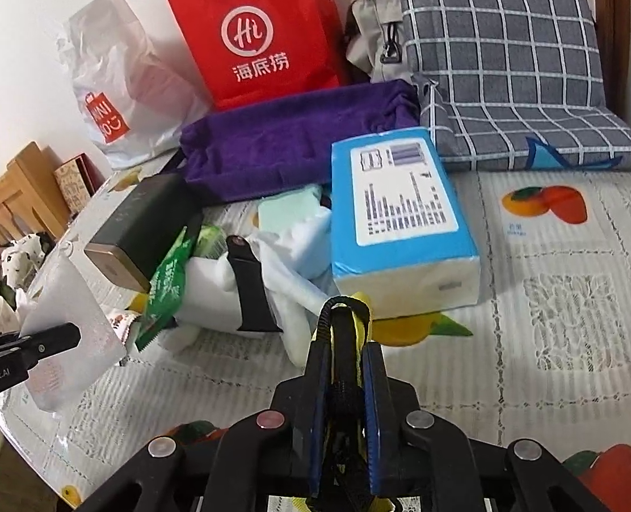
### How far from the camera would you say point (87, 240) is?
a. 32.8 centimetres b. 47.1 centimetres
b

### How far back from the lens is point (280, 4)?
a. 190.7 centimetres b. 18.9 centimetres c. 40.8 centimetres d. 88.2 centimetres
c

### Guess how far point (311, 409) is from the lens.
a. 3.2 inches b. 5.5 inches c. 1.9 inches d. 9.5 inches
a

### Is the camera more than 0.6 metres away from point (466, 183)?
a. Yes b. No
b

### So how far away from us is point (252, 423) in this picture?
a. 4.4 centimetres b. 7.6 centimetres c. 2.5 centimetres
b

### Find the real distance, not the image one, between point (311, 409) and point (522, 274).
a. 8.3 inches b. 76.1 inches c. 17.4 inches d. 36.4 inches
a

